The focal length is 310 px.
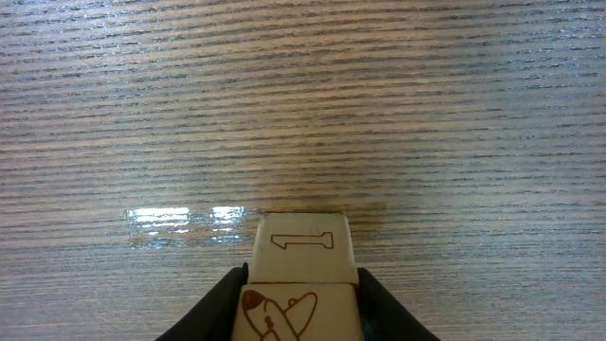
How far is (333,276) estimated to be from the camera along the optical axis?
0.083 m

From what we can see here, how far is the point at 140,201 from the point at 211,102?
0.045 meters

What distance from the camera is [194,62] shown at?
8.4 cm

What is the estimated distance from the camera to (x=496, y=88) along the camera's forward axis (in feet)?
0.283

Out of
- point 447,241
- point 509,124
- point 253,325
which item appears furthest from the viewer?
point 447,241

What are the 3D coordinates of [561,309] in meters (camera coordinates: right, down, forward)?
(0.111, 0.060, 0.130)

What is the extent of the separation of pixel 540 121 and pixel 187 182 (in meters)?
0.111

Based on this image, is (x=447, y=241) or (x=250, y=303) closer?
(x=250, y=303)

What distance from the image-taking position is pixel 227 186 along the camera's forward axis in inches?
4.00

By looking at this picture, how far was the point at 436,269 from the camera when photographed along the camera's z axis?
11.9 centimetres

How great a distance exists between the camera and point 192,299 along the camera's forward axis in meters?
0.128

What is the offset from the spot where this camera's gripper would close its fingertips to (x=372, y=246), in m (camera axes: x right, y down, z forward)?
(0.027, -0.006, 0.019)

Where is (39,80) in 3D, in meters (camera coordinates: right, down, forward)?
(-0.074, -0.025, 0.086)

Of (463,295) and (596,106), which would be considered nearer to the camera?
(596,106)

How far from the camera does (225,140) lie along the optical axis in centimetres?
9.4

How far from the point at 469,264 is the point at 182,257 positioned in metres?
0.110

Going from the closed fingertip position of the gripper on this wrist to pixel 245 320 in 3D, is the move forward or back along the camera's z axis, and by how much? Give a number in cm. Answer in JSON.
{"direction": "back", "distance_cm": 2.4}

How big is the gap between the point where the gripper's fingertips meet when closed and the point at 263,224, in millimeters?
21

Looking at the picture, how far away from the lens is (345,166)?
0.321ft

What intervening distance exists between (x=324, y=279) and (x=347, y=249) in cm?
1.4

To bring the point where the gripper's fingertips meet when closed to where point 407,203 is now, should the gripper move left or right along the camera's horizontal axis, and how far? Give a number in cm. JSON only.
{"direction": "right", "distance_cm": 3.7}

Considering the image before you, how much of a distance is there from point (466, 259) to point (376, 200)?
46 mm

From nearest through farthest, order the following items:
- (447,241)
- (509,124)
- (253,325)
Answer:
(253,325), (509,124), (447,241)

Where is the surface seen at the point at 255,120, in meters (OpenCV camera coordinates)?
(-0.013, -0.015, 0.091)

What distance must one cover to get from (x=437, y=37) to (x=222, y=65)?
0.191 ft

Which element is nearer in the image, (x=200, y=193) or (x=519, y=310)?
(x=200, y=193)

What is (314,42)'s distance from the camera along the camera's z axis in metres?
0.081
